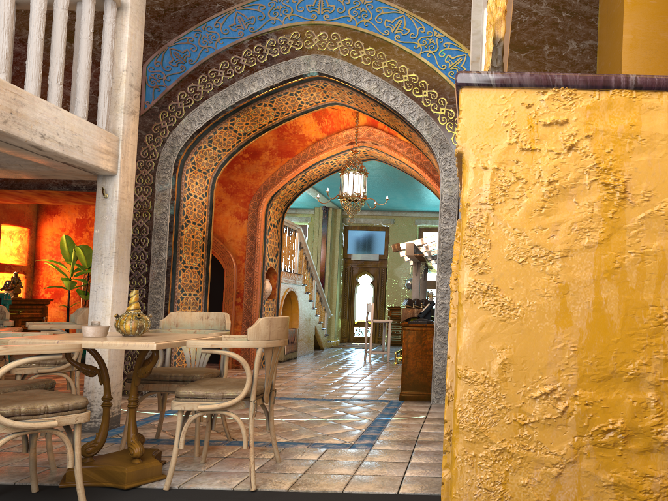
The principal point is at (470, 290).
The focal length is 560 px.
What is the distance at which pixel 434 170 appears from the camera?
10709mm

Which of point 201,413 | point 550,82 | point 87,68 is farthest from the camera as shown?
point 87,68

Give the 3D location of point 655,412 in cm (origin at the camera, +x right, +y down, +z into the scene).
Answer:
(56, 36, 163)

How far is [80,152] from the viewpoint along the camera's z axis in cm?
486

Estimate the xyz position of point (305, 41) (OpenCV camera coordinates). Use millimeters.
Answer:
(-2269, -3389, 7565)

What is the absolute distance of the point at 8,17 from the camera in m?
4.10

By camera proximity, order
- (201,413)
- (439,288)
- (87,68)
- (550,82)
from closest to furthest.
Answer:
(550,82), (201,413), (87,68), (439,288)

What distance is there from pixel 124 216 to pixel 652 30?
5.89 metres

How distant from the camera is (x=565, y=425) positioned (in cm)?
164

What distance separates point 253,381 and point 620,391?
9.69 ft

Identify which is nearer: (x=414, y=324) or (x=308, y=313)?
(x=414, y=324)

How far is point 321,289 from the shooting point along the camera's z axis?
1518 cm

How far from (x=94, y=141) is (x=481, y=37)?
3880 mm

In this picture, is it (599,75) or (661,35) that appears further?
(661,35)

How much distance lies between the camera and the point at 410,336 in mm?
7521

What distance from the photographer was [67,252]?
10.2 m

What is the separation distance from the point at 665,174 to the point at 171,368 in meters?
4.69

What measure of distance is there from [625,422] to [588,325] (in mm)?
305

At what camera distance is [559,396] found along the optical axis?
1.63 metres

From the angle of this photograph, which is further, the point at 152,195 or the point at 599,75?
the point at 152,195

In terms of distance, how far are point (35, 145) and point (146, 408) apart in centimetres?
334

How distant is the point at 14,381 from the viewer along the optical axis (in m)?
3.98

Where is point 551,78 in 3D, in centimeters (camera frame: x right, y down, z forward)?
(24, -63, 165)
